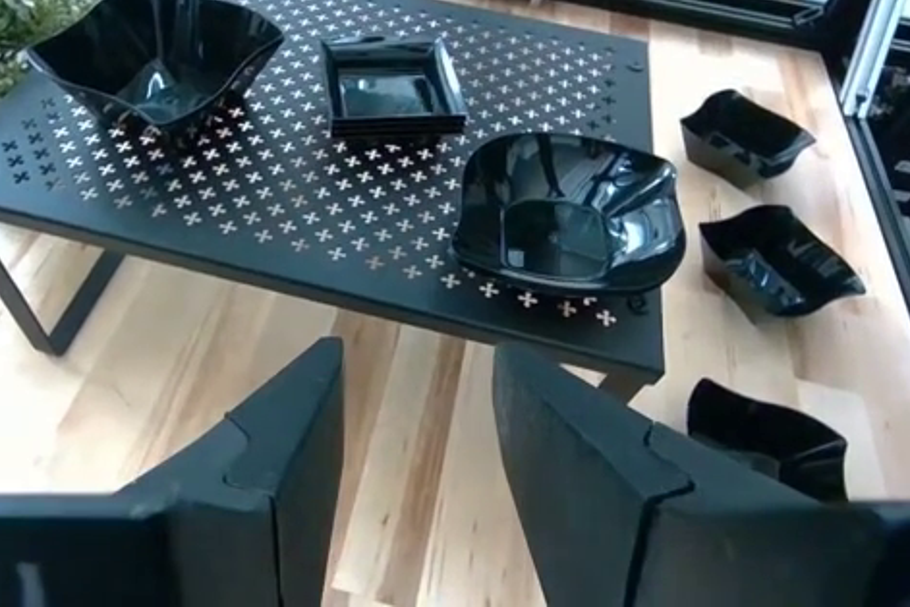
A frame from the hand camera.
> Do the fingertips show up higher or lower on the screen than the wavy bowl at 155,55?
Lower
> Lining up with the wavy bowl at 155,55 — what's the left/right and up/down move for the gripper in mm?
124 mm left, 47 mm up
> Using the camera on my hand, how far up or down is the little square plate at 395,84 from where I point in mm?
34 mm up
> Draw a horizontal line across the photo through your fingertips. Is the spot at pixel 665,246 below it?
No
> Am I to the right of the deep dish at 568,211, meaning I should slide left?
No
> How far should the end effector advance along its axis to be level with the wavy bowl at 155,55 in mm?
246 mm
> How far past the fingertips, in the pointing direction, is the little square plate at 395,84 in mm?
226 mm
